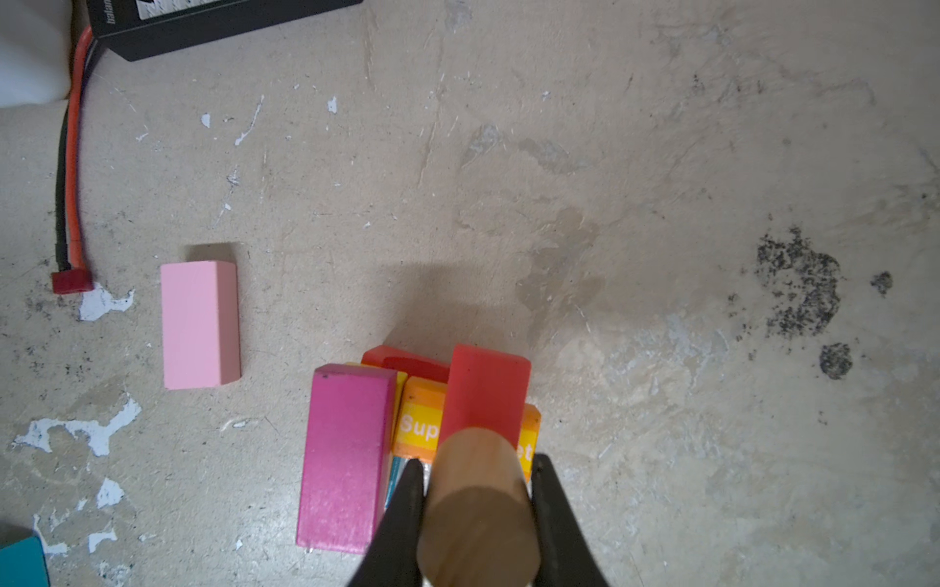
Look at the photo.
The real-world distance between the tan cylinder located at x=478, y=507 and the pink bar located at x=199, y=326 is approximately 17cm.
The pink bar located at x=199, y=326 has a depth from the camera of 17cm.
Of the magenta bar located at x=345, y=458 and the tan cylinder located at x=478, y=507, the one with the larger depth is the magenta bar.
